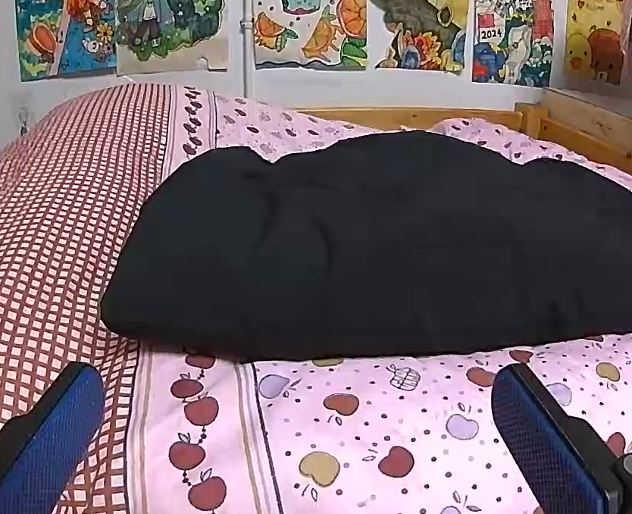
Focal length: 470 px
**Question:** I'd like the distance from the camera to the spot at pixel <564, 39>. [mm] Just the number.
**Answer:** 1039

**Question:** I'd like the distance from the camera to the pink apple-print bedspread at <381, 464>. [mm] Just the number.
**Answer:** 218

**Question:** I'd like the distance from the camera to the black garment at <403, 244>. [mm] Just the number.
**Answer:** 289

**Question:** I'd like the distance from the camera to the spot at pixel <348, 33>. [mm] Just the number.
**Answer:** 963

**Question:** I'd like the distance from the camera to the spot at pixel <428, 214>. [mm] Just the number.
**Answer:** 305

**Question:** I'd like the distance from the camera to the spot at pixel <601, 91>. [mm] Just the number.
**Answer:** 1123

